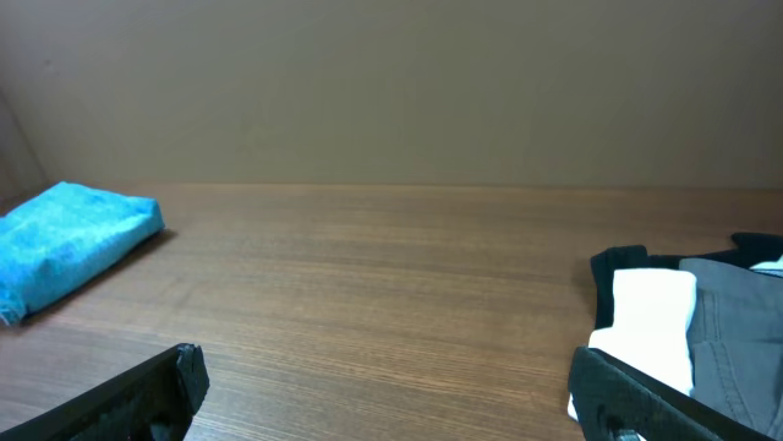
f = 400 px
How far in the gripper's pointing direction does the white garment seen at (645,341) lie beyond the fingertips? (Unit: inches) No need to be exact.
About 6 in along the axis.

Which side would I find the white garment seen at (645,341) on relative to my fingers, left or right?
Right!

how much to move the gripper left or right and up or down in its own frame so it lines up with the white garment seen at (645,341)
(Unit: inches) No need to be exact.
The gripper should go 7 in right and 5 in down.

